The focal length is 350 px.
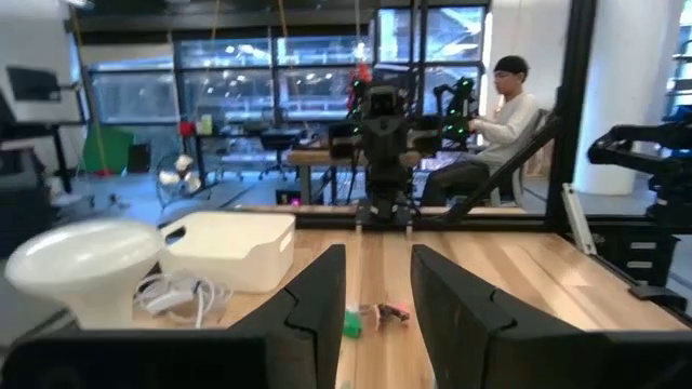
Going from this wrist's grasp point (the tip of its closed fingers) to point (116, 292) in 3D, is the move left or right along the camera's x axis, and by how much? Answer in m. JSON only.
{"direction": "left", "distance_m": 0.173}

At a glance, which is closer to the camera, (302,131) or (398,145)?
(398,145)

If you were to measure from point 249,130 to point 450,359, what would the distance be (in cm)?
418.7

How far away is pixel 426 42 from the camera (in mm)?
3871

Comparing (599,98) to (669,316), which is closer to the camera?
(669,316)

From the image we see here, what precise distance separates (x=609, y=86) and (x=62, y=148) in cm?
539.9

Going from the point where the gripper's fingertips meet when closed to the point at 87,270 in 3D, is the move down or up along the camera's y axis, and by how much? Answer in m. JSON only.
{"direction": "down", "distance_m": 0.028}

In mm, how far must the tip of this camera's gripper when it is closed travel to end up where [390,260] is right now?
516

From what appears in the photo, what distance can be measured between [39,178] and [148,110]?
4.913 feet

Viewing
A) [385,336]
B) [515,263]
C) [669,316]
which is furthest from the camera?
[515,263]

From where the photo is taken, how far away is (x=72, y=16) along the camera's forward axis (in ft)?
13.26

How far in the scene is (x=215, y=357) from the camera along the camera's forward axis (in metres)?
0.04

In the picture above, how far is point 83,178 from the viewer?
156.16 inches

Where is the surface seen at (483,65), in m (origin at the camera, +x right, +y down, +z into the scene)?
(1.490, -1.459, 3.821)

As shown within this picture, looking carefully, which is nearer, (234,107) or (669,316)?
(669,316)

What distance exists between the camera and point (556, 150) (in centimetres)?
70.4

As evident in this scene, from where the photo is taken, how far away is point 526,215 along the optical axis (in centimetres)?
79.3

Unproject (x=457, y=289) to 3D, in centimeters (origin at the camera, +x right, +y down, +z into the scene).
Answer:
(2.4, 2.0, 7.5)

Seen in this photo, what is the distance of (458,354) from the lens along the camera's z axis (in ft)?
0.24

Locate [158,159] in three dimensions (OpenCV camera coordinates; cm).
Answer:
(-236.6, -48.5, 434.2)

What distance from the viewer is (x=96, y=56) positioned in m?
4.12

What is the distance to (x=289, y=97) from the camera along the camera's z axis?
4107 mm

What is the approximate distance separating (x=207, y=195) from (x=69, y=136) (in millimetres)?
1508

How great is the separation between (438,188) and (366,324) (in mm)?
2097

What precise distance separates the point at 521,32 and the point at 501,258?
3.66 m

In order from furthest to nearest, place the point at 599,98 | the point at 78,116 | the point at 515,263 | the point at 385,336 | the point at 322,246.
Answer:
the point at 78,116 > the point at 599,98 > the point at 322,246 > the point at 515,263 > the point at 385,336

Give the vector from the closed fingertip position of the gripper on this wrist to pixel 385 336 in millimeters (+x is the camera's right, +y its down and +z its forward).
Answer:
(34, 143, 300)
